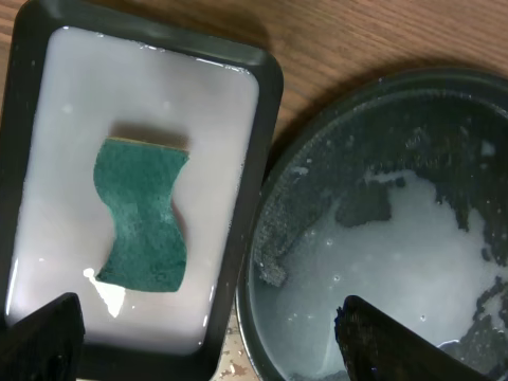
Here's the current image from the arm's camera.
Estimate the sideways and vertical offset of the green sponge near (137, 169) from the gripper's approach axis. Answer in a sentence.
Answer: The in-plane displacement from the gripper axis to the green sponge near (137, 169) amounts to 55 millimeters left and 26 millimeters down.
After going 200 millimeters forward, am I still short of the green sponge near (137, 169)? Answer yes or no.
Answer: No
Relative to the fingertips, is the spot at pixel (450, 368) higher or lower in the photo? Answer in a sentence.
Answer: In the photo, the spot at pixel (450, 368) appears lower than the fingertips.
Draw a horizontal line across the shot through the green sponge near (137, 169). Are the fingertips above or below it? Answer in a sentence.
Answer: In the shot, the fingertips are below the green sponge near (137, 169).
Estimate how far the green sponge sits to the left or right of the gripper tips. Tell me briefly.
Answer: 55 millimeters left to line up with the green sponge.
